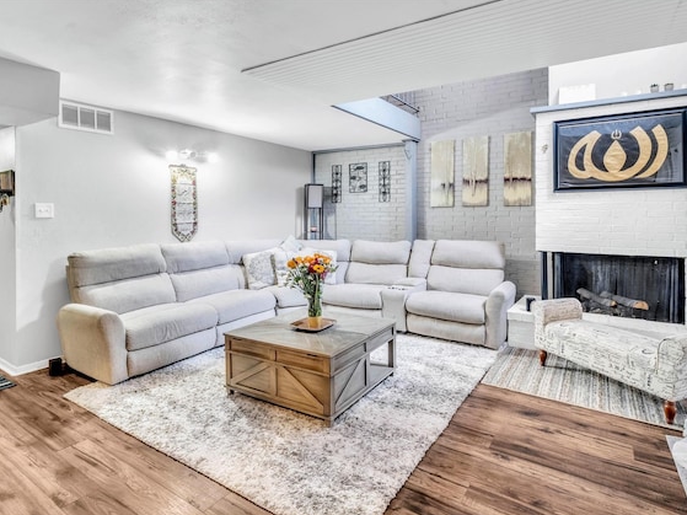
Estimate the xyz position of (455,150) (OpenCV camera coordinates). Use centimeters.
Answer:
(145, -138, 527)

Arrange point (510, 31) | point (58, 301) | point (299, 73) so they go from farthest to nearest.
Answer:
point (58, 301)
point (299, 73)
point (510, 31)

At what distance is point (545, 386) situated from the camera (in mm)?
3036

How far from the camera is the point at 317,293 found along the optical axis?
295 cm

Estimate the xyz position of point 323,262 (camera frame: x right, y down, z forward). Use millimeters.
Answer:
(-137, 35, 2914)

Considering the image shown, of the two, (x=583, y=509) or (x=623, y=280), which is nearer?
(x=583, y=509)

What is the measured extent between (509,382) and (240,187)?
3.87m

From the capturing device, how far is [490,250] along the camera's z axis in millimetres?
4614

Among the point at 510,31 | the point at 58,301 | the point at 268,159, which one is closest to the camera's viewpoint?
the point at 510,31

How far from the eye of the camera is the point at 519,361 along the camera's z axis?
3541 millimetres

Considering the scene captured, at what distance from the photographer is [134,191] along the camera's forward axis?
13.7 ft

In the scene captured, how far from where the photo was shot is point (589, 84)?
3.90 metres

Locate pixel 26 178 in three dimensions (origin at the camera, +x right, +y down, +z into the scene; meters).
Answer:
(-2.57, -0.64, 3.39)

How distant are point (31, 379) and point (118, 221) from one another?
154 cm

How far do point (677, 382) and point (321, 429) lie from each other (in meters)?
2.14

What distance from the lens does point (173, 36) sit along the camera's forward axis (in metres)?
2.35

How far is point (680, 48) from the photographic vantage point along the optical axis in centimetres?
352

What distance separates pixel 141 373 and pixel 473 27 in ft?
11.0

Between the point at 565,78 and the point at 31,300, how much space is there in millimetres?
5325

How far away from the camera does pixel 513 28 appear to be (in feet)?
7.35

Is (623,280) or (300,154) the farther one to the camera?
(300,154)

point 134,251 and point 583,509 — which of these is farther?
point 134,251

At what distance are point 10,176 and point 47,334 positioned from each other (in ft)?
4.41
